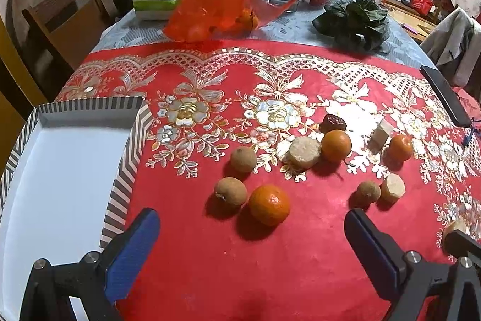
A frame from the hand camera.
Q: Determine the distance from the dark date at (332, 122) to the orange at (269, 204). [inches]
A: 5.1 in
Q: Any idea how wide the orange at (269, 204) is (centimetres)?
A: 3.5 cm
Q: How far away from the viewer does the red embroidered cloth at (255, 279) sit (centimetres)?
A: 15.9 cm
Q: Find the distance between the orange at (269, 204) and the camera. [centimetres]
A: 16.7 cm
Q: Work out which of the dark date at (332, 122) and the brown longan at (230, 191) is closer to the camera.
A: the brown longan
